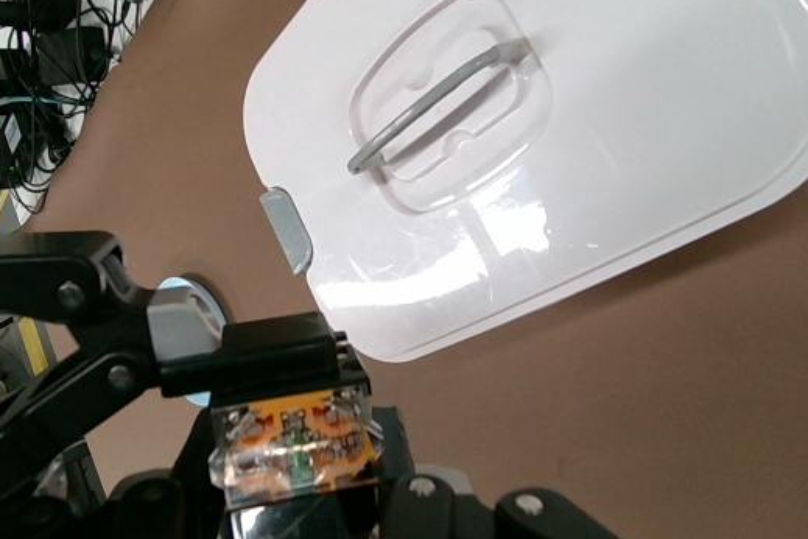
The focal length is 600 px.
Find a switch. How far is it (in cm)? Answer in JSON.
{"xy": [295, 443], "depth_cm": 12.3}
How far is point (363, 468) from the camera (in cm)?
12.2
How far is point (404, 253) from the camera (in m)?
0.373
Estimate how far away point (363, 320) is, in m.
0.402
